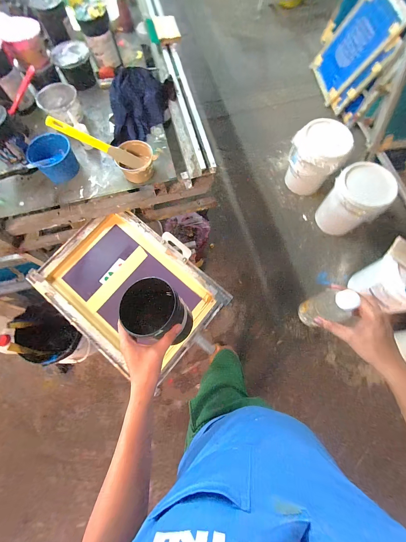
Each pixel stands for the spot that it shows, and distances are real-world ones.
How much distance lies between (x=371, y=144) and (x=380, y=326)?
58.60 inches

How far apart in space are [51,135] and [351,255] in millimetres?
1639

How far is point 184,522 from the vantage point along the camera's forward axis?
20.7 cm

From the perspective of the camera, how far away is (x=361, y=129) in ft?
4.707

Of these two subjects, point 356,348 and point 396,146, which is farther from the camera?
point 396,146

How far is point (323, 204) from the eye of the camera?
4.783 feet

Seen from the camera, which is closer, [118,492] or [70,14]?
[118,492]

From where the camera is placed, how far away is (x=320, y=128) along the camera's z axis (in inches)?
53.03

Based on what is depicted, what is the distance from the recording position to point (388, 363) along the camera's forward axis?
360 millimetres

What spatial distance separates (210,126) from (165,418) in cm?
197.1

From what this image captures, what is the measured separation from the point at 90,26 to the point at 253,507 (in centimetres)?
127.7

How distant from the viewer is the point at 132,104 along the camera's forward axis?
30.81 inches

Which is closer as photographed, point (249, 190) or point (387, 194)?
point (387, 194)

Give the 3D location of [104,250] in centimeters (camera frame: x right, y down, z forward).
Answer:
(-34.5, -7.3, 79.6)

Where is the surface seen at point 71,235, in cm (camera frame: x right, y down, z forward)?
(-46.0, -12.4, 79.6)

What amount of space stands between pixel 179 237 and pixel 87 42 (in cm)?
81.2

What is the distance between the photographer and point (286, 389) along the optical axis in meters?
1.267

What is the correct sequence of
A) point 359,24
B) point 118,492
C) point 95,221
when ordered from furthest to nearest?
point 359,24 > point 95,221 > point 118,492

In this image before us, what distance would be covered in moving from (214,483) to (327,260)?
4.978 ft

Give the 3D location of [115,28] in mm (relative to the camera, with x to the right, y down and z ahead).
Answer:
(-366, -1014, 952)

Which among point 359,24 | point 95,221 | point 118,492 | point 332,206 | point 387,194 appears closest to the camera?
point 118,492

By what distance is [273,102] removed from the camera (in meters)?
1.901

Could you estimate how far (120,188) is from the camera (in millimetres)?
717
